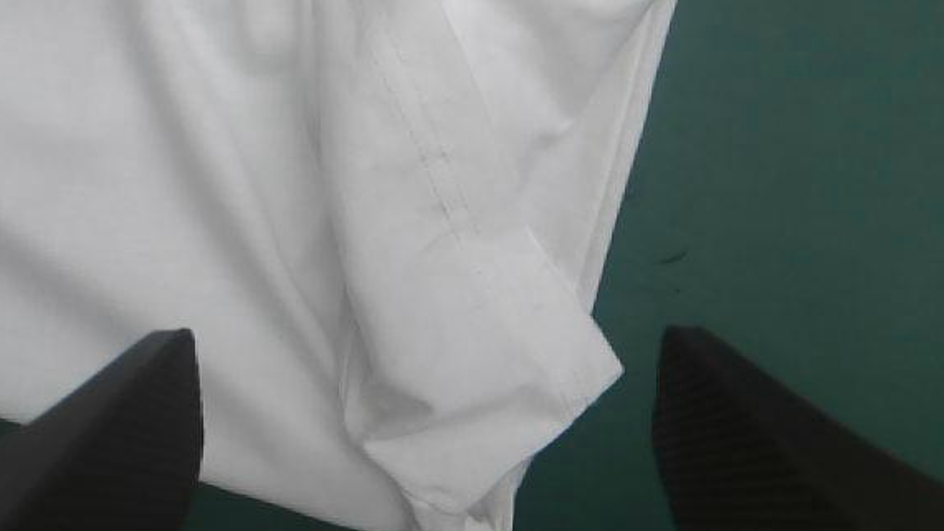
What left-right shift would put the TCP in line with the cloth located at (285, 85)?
0.040 m to the left
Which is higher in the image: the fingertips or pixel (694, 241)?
Pixel (694, 241)
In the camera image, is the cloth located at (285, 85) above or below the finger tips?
Above
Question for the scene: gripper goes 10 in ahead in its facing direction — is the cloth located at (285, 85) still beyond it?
Nope
